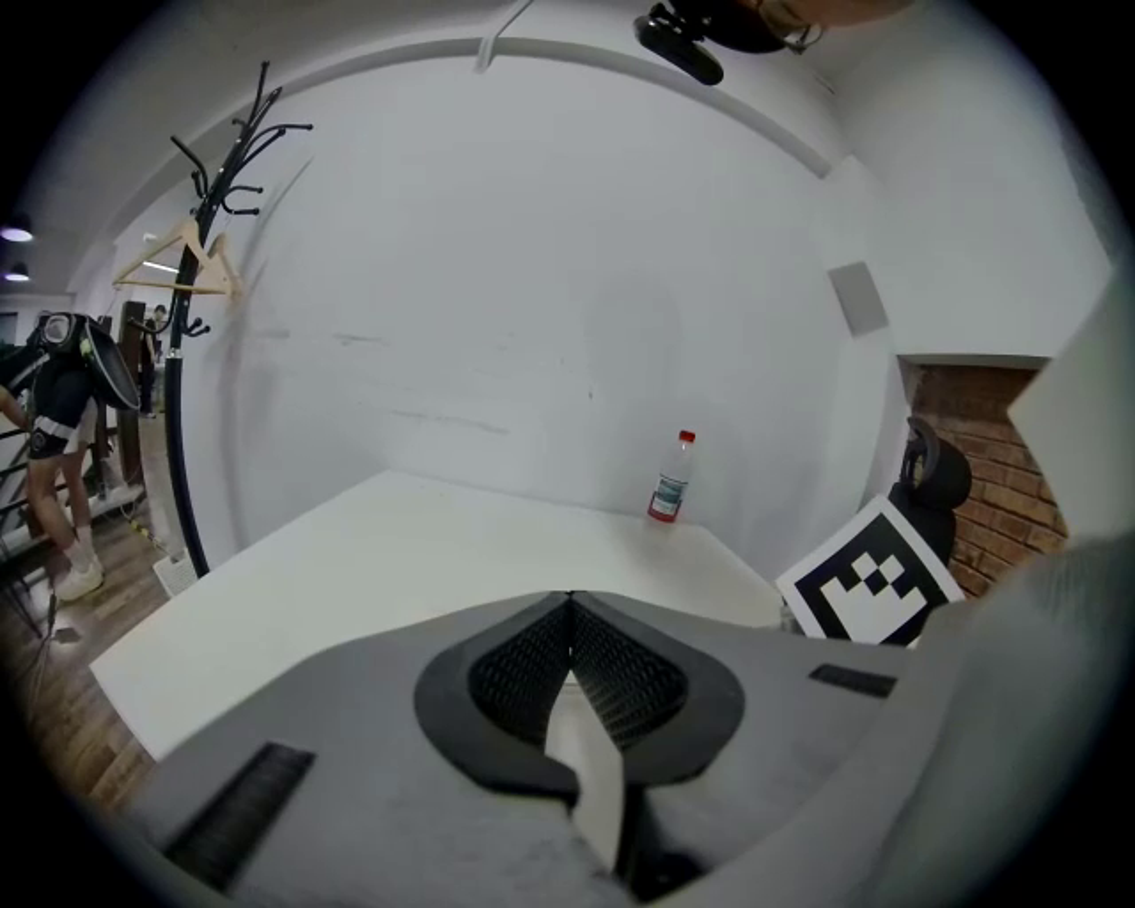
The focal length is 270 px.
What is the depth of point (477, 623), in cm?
7.2
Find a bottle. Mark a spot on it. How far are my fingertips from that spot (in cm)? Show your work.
Where the fingertips would meet: pixel (588, 574), depth ≈ 11.0 cm
Bottle: pixel (667, 497), depth ≈ 53.8 cm
Ahead = object depth - fingertip depth = 53.8 - 11.0 = 42.8 cm
Right of the fingertips ≈ 19.7 cm
Down from the fingertips ≈ 4.2 cm
Distance = √(ahead² + right² + down²) = √(42.8² + 19.7² + 4.2²) = 47.3 cm
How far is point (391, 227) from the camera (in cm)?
47.4
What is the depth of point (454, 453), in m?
0.59
